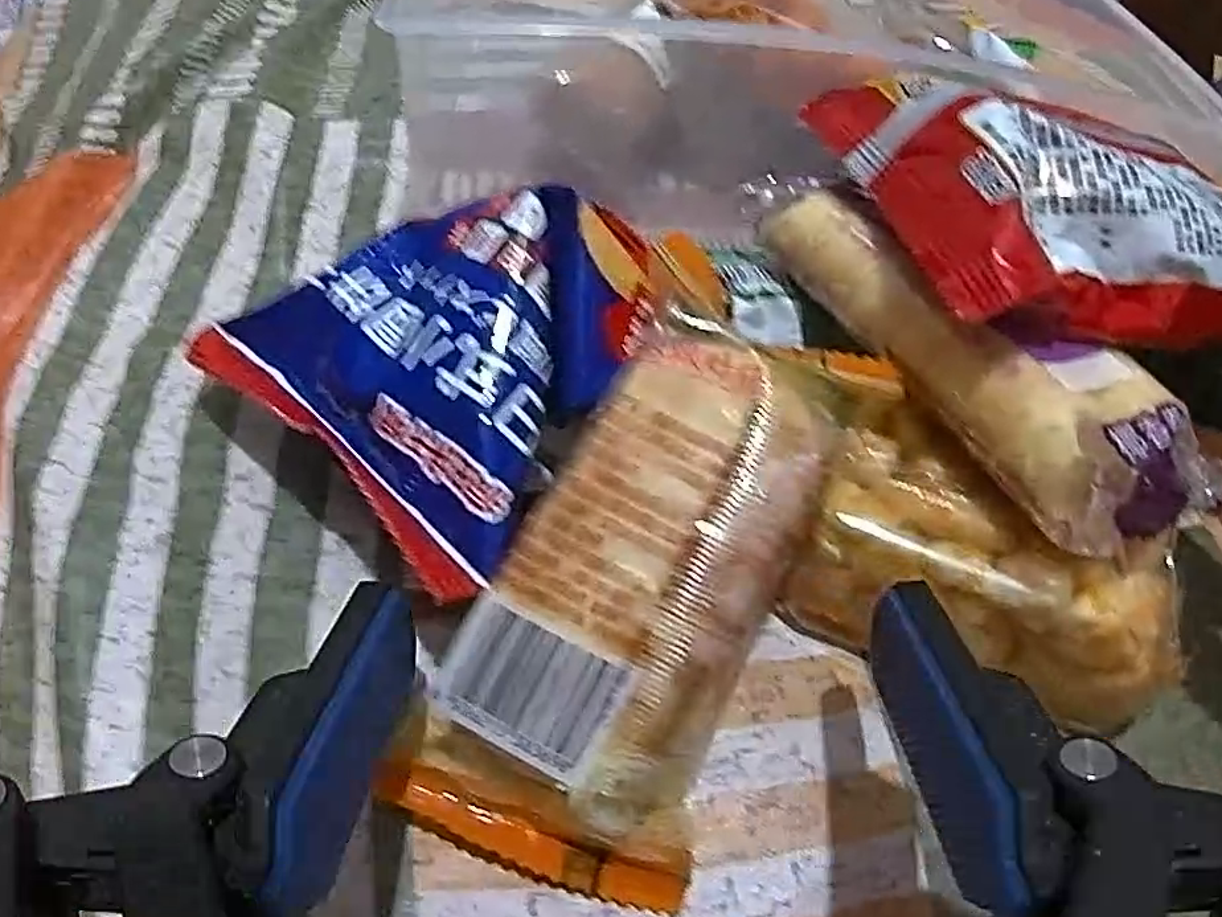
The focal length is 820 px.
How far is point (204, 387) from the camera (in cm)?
17.2
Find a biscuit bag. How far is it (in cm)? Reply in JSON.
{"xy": [582, 686], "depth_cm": 11.1}
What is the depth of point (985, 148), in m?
0.137
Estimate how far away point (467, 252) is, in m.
0.144
